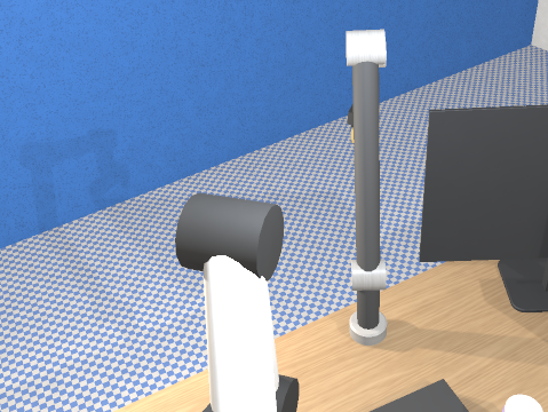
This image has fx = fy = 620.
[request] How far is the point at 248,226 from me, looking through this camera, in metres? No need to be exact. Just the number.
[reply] 0.8
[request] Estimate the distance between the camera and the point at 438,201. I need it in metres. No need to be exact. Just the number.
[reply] 1.3
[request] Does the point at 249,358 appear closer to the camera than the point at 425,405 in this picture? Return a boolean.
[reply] True
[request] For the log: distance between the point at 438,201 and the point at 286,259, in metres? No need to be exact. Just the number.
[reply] 1.7
